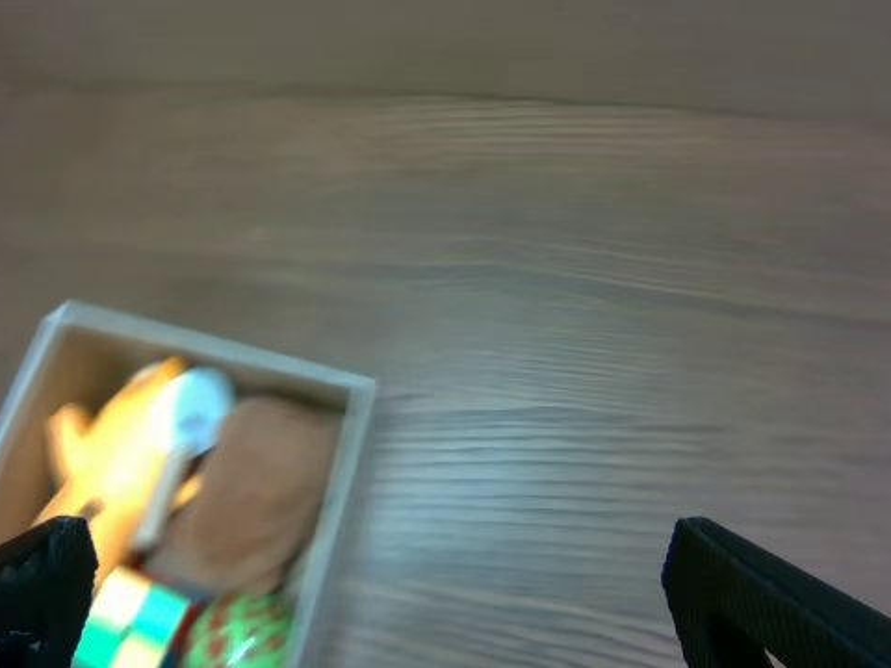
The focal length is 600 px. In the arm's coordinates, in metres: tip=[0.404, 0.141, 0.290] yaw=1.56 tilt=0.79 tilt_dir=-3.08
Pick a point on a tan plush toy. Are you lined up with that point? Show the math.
Tan plush toy: pixel (236, 535)
Spot straight below the gripper: (403, 555)
Gap right in the picture ~ -0.083 m
Gap up in the picture ~ 0.009 m
Picture right, in the arm's axes = (cos(yaw), sin(yaw)) = (cos(1.56), sin(1.56)) = (0.011, 1.000)
Picture up, in the arm's axes = (-sin(yaw), cos(yaw)) = (-1.000, 0.011)
Move = gap right * picture right + gap up * picture up = -0.083 * (0.011, 1.000) + 0.009 * (-1.000, 0.011) = (-0.010, -0.083) m
New position = tip + move = (0.404, 0.141) + (-0.010, -0.083) = (0.394, 0.058) m
Distance to move = sqrt((-0.010)**2 + (-0.083)**2) = 0.084 m
Lined up (within 0.02 m)? 0.084 >= 0.02, so no
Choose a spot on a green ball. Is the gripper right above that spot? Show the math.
Green ball: pixel (240, 629)
Spot straight below the gripper: (403, 555)
Gap right in the picture ~ -0.084 m
Gap up in the picture ~ -0.037 m
Picture right, in the arm's axes = (cos(yaw), sin(yaw)) = (cos(1.56), sin(1.56)) = (0.011, 1.000)
Picture up, in the arm's axes = (-sin(yaw), cos(yaw)) = (-1.000, 0.011)
Move = gap right * picture right + gap up * picture up = -0.084 * (0.011, 1.000) + (-0.037) * (-1.000, 0.011) = (0.036, -0.084) m
New position = tip + move = (0.404, 0.141) + (0.036, -0.084) = (0.440, 0.057) m
Distance to move = sqrt(0.036**2 + (-0.084)**2) = 0.091 m
Lined up (within 0.02 m)? 0.091 >= 0.02, so no
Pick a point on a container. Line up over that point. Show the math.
Container: pixel (97, 342)
Spot straight below the gripper: (403, 555)
Gap right in the picture ~ -0.186 m
Gap up in the picture ~ 0.121 m
Picture right, in the arm's axes = (cos(yaw), sin(yaw)) = (cos(1.56), sin(1.56)) = (0.011, 1.000)
Picture up, in the arm's axes = (-sin(yaw), cos(yaw)) = (-1.000, 0.011)
Move = gap right * picture right + gap up * picture up = -0.186 * (0.011, 1.000) + 0.121 * (-1.000, 0.011) = (-0.123, -0.185) m
New position = tip + move = (0.404, 0.141) + (-0.123, -0.185) = (0.281, -0.044) m
Distance to move = sqrt((-0.123)**2 + (-0.185)**2) = 0.222 m
Lined up to begin with (within 0.02 m)? 0.222 >= 0.02, so no
